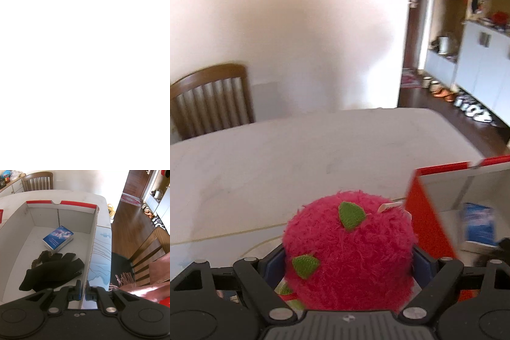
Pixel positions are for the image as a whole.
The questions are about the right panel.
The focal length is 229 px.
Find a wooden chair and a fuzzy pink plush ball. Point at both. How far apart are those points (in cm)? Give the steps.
Wooden chair: at (210, 102), depth: about 94.0 cm
Fuzzy pink plush ball: at (347, 251), depth: about 10.7 cm
Offset in the image plane: about 85.0 cm
Depth offset = 94.0 - 10.7 = 83.3 cm
Distance = sqrt(offset in the image plane^2 + depth offset^2) = sqrt(85.0^2 + 83.3^2) = 119.0 cm
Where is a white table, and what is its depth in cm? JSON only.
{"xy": [259, 172], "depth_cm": 40.3}
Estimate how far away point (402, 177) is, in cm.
40.4
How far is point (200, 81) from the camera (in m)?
0.816
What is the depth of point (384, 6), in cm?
87.2
